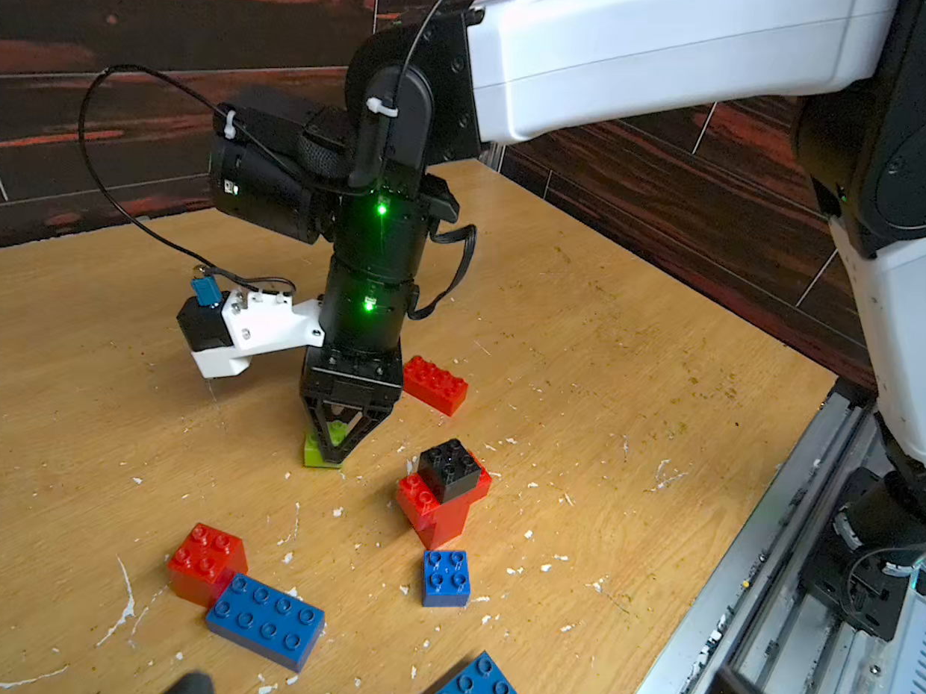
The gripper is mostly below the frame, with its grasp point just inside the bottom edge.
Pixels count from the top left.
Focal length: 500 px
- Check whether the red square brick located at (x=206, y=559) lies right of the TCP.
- no
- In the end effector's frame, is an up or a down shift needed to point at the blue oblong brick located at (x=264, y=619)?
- It's down in the gripper's frame.
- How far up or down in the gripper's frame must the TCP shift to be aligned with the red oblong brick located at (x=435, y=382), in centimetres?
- The gripper should go 10.8 cm down.
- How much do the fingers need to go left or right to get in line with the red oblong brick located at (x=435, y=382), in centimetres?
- Roughly 1.1 cm left.
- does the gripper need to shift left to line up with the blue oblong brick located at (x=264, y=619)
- yes
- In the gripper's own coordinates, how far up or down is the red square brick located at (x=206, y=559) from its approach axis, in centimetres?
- Go 12.7 cm down.
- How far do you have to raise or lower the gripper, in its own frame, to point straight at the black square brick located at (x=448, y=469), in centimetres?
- You'd move 9.9 cm down.
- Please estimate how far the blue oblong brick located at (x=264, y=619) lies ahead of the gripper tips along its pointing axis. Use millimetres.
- Approximately 158 mm.
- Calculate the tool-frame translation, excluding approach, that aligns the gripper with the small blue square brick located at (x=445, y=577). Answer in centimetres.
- Shift 0.2 cm left and 16.8 cm down.
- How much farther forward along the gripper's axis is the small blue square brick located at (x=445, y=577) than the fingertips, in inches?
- It's 7.8 in.
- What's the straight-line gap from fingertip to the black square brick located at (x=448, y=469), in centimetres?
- Around 24.2 cm, I'd say.
